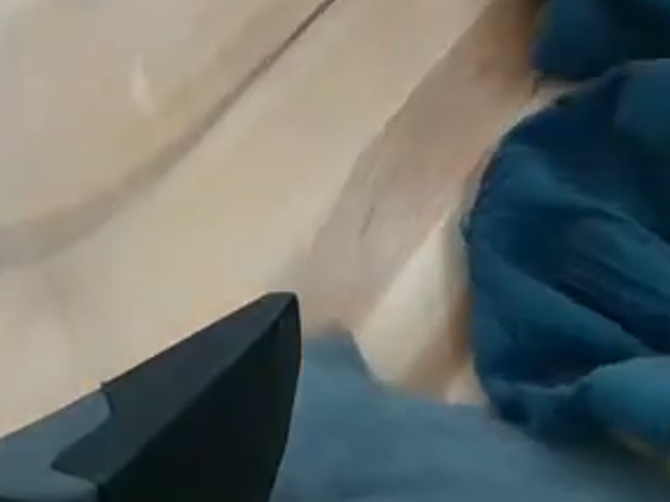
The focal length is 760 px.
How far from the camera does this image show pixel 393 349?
1.011 feet

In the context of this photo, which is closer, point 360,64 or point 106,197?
point 106,197

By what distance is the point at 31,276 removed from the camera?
281 mm

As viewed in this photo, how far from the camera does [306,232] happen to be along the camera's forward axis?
311 mm

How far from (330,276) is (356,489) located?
3.20 inches

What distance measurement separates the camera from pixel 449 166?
335 mm

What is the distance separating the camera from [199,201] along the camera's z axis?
0.302 m

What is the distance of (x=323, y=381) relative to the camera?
291 millimetres

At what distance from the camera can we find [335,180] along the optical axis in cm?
31.9

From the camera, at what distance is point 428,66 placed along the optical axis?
34.4 centimetres

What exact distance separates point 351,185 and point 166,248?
7.8 centimetres

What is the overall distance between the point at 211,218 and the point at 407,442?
0.373 ft

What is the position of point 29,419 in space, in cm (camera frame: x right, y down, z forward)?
(-9.8, 5.5, 27.1)

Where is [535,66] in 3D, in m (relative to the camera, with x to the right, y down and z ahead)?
(0.097, -0.089, 0.352)

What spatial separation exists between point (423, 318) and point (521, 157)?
0.287ft

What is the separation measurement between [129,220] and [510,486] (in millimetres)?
177

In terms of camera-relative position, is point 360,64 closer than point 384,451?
No

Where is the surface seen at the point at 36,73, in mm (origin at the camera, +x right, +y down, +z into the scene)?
(-109, -67, 298)

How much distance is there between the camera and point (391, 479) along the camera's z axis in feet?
0.937

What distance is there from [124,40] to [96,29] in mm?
11
